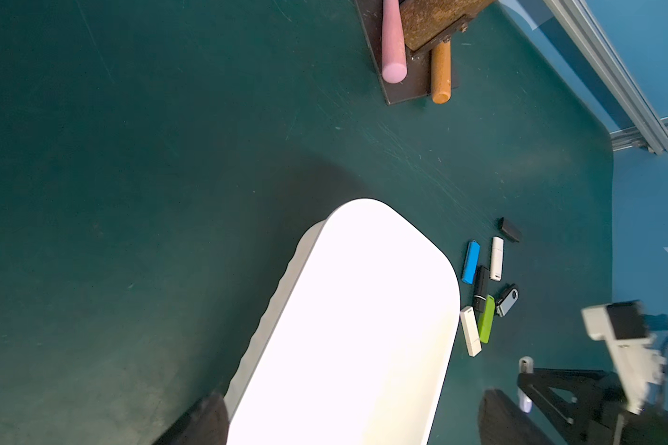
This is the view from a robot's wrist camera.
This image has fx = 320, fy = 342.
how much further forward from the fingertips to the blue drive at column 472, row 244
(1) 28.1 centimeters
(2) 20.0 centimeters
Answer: 1
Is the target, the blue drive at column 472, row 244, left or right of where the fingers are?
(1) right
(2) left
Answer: 1
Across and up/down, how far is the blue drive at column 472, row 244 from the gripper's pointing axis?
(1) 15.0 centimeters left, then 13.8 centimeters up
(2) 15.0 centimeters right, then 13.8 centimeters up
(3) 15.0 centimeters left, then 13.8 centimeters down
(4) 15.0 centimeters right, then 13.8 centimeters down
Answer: 4
